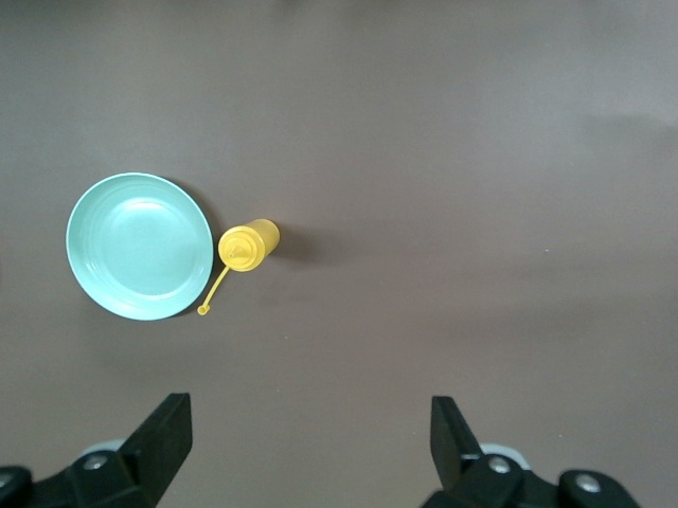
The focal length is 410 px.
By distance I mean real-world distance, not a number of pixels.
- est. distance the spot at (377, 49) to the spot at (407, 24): 0.047 m
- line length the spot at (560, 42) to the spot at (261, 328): 0.547 m
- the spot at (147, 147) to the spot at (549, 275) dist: 0.574 m
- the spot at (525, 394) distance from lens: 0.594 m
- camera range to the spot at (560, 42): 0.515 m
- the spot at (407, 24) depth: 0.515 m
